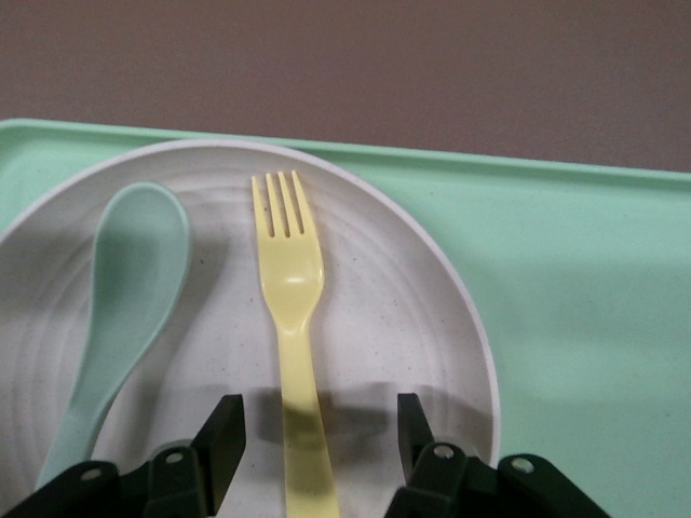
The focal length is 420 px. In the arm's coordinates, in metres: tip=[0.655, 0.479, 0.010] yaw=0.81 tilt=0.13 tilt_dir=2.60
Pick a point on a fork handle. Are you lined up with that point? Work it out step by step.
Fork handle: at (303, 433)
Going straight down, the gripper lands at: (320, 412)
Offset right in the image ≈ -0.005 m
Offset up in the image ≈ -0.005 m
Image right, in the arm's axes = (cos(yaw), sin(yaw)) = (cos(0.81), sin(0.81)) = (0.689, 0.724)
Image up, in the arm's axes = (-sin(yaw), cos(yaw)) = (-0.724, 0.689)
Move = offset right · image right + offset up · image up = -0.005 · (0.689, 0.724) + (-0.005) · (-0.724, 0.689) = (0.000, -0.007) m
Target = tip + move = (0.655, 0.479) + (0.000, -0.007) = (0.655, 0.472) m
Distance to move = √(0.000² + (-0.007)²) = 0.007 m
Lined up (within 0.02 m)? 0.007 < 0.02, so yes
